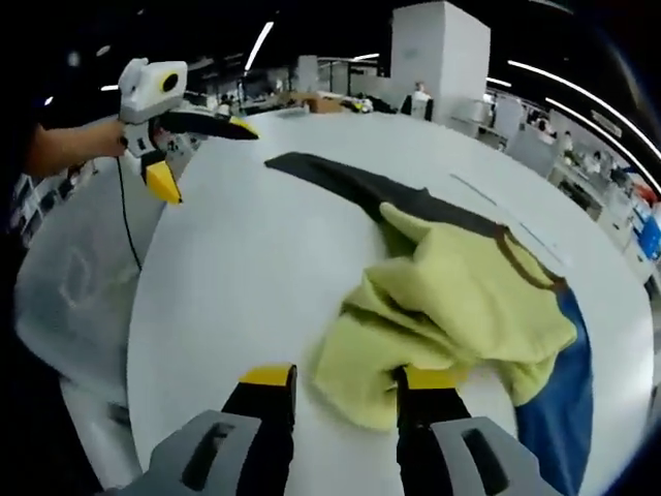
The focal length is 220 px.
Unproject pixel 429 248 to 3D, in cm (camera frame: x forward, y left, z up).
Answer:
(12.4, -5.2, 1.1)

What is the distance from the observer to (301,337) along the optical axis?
0.518 feet

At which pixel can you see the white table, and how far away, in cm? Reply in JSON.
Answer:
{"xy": [259, 280], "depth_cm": 19.7}

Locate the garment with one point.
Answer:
(454,301)

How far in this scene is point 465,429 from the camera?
0.048 m

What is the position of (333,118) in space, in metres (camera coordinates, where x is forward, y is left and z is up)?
(0.845, 0.040, 0.683)

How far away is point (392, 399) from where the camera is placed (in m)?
0.112

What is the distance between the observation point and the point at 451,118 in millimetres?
2072

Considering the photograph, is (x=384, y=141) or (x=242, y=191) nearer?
(x=242, y=191)

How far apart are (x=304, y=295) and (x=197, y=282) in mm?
119

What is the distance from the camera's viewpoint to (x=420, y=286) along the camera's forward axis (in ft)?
0.378

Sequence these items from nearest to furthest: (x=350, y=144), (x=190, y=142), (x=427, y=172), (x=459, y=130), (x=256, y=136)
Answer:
(x=256, y=136) < (x=427, y=172) < (x=350, y=144) < (x=190, y=142) < (x=459, y=130)

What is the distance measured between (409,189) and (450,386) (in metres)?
0.306

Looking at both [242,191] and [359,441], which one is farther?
[242,191]

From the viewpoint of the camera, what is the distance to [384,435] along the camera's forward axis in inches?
4.17

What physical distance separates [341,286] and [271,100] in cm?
549.4

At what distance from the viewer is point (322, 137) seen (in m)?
0.565

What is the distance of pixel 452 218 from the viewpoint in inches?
10.55

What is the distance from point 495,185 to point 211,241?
549 millimetres
